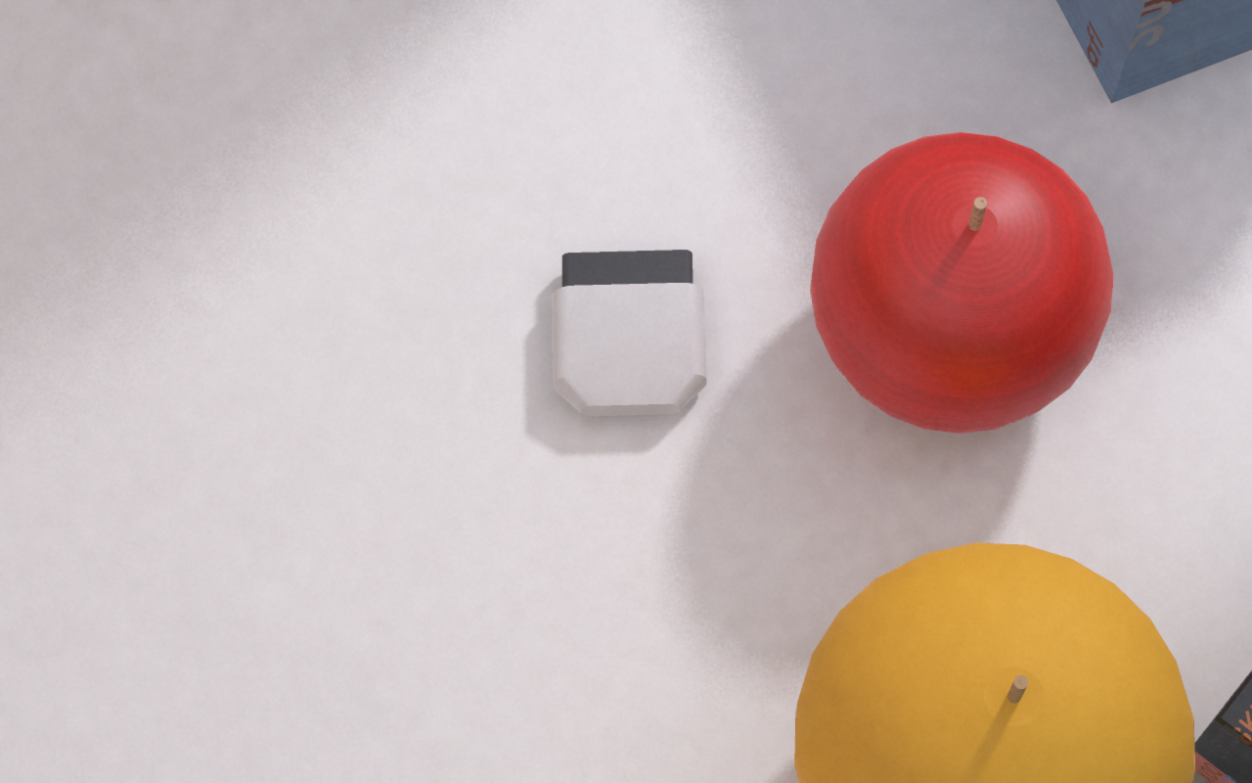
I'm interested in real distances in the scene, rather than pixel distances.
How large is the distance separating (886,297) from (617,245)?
82mm

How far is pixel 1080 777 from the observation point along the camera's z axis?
45.1 centimetres

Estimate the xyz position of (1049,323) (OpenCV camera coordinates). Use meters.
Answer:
(0.083, -0.013, 0.501)

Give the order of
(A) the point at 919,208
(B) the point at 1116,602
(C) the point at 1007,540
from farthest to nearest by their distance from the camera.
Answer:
(C) the point at 1007,540, (A) the point at 919,208, (B) the point at 1116,602

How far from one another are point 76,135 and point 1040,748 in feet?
0.861

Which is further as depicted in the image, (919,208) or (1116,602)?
(919,208)

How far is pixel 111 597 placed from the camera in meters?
0.536

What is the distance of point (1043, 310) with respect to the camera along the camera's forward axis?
1.638 ft

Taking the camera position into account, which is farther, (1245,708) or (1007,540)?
(1007,540)

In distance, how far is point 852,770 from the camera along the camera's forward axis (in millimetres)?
461

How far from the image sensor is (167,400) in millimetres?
551

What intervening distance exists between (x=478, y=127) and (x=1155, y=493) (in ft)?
0.556

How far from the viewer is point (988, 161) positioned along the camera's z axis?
1.667 feet

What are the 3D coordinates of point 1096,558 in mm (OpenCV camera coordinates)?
(99, 35, 534)

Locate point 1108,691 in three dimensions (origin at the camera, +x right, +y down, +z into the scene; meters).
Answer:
(0.086, 0.054, 0.456)

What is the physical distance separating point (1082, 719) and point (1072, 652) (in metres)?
0.012

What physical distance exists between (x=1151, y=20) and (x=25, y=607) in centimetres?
26.7

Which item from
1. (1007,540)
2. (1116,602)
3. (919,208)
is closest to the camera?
(1116,602)

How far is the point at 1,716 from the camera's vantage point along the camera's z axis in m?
0.527

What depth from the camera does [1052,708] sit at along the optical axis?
452 mm

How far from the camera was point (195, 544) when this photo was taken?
54.0cm

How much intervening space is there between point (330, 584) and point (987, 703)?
15.2cm
